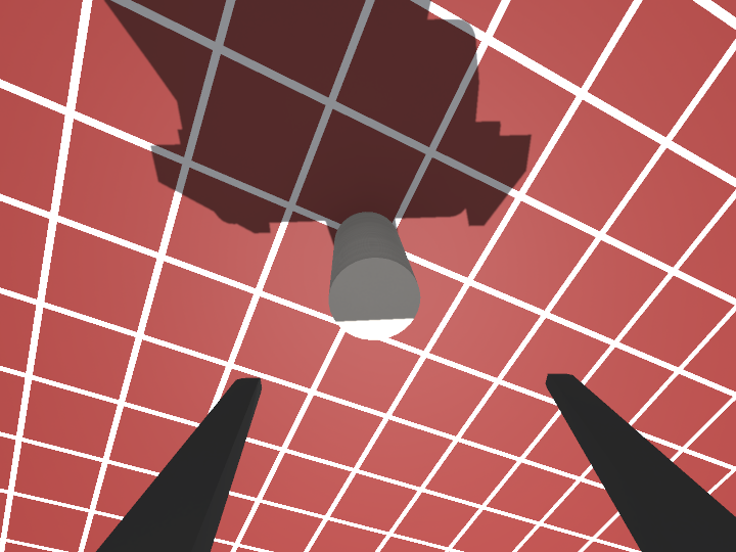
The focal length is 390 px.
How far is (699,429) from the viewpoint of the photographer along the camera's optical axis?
0.220 m

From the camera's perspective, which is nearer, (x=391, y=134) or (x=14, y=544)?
(x=391, y=134)

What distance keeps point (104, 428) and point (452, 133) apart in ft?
0.721

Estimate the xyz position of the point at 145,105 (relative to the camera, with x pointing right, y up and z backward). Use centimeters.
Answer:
(-8.1, 6.2, -14.2)

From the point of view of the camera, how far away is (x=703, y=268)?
0.179 meters

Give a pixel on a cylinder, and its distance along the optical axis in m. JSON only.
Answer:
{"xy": [371, 279], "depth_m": 0.115}

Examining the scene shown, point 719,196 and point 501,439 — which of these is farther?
point 501,439

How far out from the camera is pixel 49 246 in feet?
0.529

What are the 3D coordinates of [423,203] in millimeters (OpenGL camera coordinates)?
(23, 30, -161)

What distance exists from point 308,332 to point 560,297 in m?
0.119

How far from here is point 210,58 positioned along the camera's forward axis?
0.450 feet

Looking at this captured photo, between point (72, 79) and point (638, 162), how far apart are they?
0.710 ft

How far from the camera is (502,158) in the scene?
156 millimetres

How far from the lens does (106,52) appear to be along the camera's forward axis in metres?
0.135

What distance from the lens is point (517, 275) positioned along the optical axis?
0.578 ft

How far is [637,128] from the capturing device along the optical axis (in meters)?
0.153

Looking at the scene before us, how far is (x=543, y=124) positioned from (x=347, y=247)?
0.093 meters

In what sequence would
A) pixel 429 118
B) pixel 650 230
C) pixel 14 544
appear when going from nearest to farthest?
pixel 429 118 → pixel 650 230 → pixel 14 544
